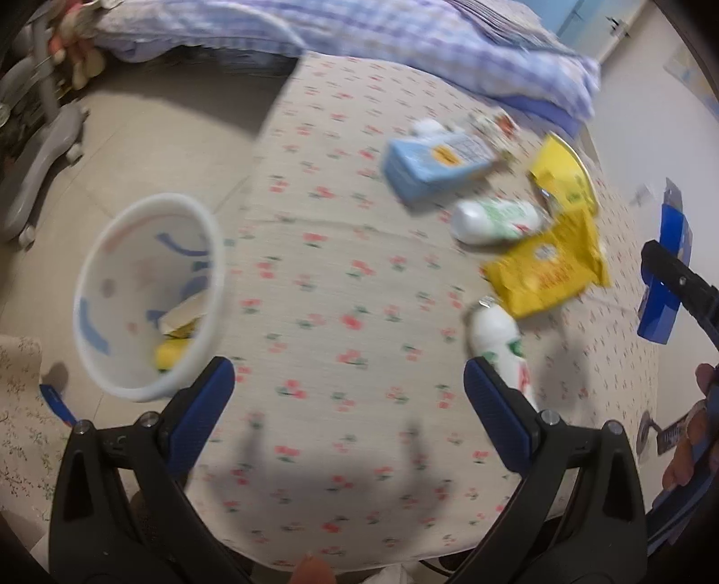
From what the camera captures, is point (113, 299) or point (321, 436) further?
point (113, 299)

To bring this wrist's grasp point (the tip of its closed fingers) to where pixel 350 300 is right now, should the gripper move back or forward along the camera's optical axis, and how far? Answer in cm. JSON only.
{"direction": "forward", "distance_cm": 6.7}

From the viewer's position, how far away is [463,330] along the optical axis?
204 mm

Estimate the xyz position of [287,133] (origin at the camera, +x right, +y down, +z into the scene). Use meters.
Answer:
(-0.063, -0.153, 0.249)

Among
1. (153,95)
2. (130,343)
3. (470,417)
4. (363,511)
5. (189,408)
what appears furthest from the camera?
(153,95)

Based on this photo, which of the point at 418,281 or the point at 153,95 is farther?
the point at 153,95

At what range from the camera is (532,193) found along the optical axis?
0.903ft

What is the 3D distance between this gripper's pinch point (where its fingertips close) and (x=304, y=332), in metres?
0.064

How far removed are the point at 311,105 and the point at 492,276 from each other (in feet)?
0.861

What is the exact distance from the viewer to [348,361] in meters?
0.184

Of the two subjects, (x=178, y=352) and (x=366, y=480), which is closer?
(x=366, y=480)

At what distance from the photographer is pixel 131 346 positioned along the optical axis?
0.238 meters

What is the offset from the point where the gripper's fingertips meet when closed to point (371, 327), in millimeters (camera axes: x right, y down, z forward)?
(16, -3, 63)

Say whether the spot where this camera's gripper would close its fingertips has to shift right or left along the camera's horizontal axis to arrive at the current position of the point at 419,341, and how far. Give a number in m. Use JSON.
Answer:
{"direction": "right", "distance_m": 0.052}

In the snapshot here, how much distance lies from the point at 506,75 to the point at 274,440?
0.505 metres

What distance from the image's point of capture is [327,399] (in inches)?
6.82

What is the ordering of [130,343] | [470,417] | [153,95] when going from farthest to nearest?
[153,95] > [130,343] > [470,417]

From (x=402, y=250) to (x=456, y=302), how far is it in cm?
6.1

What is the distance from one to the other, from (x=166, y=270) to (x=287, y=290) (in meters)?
0.215

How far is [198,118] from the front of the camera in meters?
0.615

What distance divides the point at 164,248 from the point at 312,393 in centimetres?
24.5

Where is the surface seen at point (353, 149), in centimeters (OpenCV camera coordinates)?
(0.5, -12.8, 24.4)

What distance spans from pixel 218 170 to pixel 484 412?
68.5 cm

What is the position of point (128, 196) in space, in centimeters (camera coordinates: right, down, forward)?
(-55.8, -21.9, 51.1)

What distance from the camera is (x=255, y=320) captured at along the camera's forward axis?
0.188 metres

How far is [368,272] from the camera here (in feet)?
0.676

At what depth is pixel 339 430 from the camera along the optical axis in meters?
0.167
